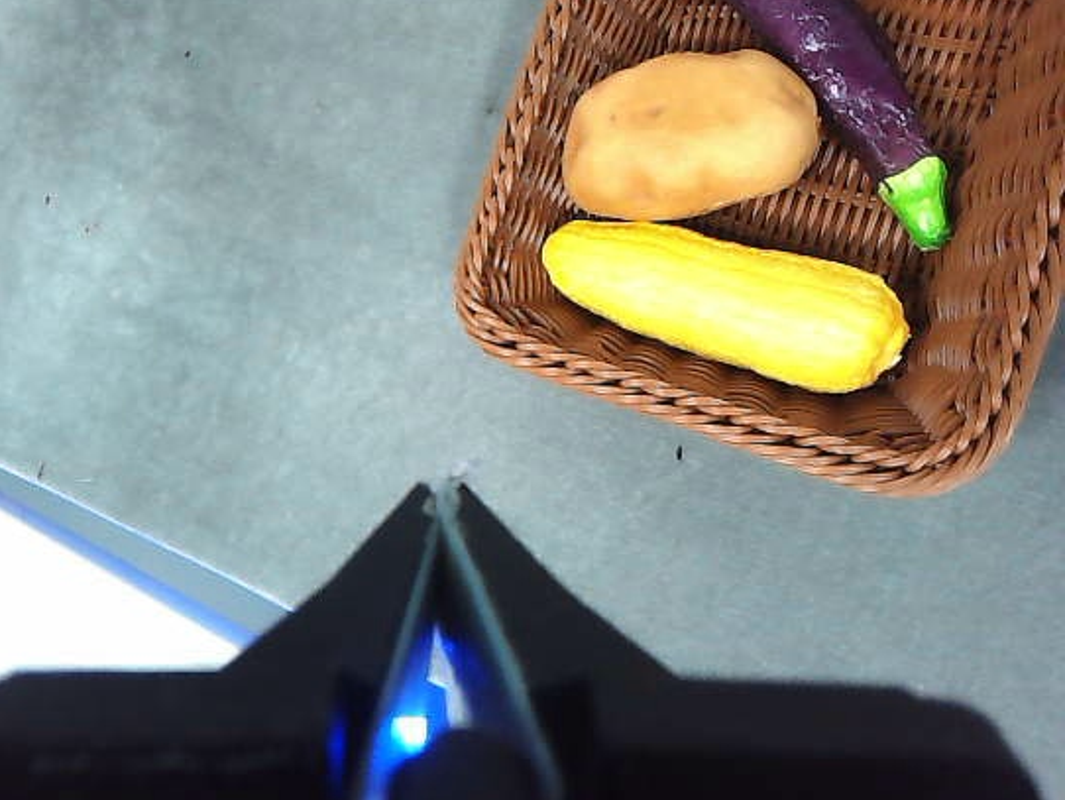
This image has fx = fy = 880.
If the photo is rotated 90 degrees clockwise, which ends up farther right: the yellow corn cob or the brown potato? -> the brown potato
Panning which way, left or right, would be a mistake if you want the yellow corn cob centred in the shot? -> left
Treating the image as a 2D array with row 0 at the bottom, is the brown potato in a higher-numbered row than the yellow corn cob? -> yes
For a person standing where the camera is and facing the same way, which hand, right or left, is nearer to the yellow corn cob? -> right
